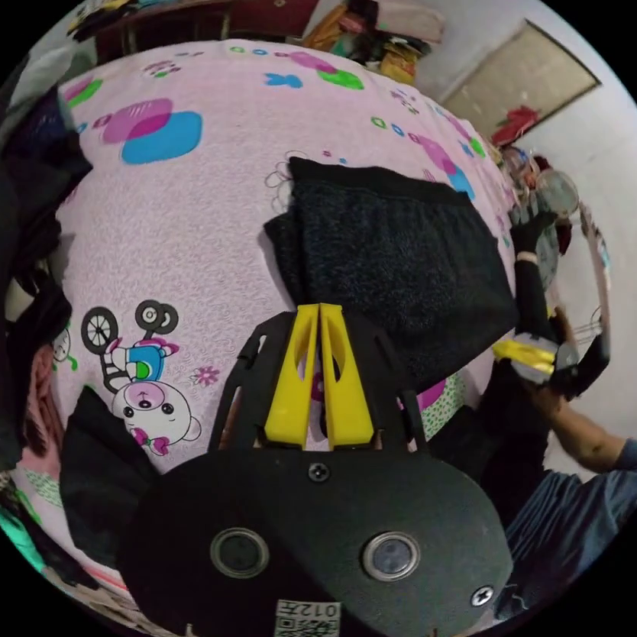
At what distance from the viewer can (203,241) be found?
225 millimetres

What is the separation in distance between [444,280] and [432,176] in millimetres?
302

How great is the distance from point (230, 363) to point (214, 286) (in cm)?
9.0

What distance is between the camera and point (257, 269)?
246 mm

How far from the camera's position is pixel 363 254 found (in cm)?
26.3

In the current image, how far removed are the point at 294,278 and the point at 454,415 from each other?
0.397m

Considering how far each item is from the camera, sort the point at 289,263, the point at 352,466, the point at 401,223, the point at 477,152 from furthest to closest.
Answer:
the point at 477,152, the point at 401,223, the point at 289,263, the point at 352,466

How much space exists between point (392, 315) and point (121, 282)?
0.341 m

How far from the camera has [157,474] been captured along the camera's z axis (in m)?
0.170

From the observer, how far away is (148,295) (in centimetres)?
19.7

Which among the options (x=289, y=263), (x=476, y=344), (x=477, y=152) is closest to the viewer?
(x=289, y=263)

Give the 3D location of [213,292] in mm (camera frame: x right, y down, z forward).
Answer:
(-120, -29, 226)

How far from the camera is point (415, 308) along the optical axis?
0.290 meters

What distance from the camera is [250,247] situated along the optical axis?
0.805 feet

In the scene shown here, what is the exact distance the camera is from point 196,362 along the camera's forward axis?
0.212 m

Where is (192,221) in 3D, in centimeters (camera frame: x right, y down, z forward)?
(-15.6, -11.9, 22.1)

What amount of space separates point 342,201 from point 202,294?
0.718 ft

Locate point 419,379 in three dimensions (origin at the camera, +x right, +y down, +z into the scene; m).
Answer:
(0.152, 0.092, 0.295)

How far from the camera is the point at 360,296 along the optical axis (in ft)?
0.834

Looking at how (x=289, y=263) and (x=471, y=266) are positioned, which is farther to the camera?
(x=471, y=266)

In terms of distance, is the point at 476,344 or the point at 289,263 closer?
the point at 289,263

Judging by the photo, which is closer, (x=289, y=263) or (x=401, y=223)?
(x=289, y=263)

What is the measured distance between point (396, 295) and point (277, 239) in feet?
0.552
